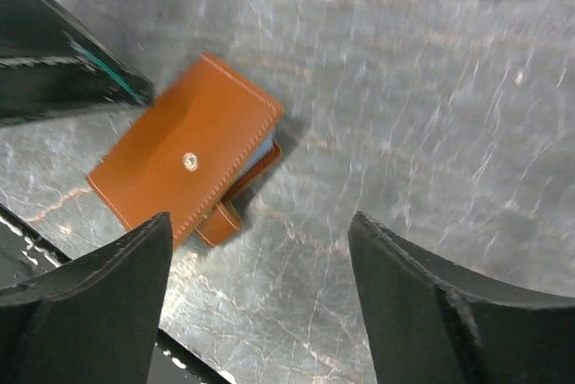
For the card holder located at (198, 147), what's the left/right correction for the gripper?
Left: 3.3 cm

Robot self-check: advance 10 cm in gripper direction; still short of the card holder located at (198, 147)? Yes or no?
No

